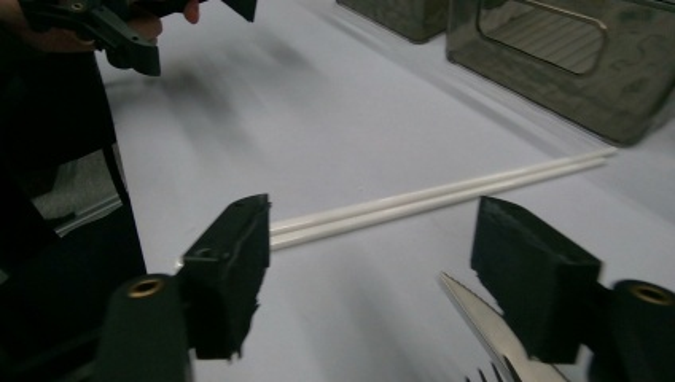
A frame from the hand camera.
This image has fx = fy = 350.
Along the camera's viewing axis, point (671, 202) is 17 cm out.
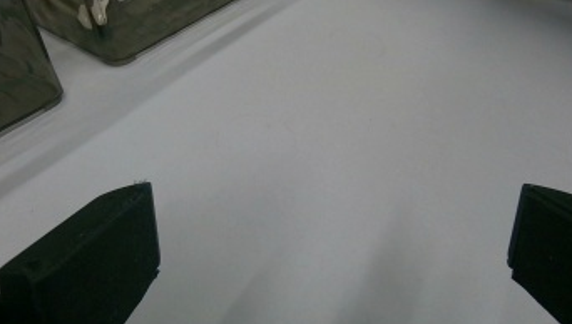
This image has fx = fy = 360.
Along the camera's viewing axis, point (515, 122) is 22 cm out.
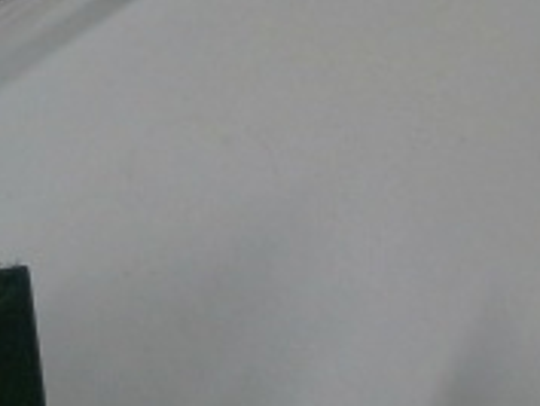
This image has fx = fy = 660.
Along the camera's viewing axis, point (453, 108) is 21 cm out.
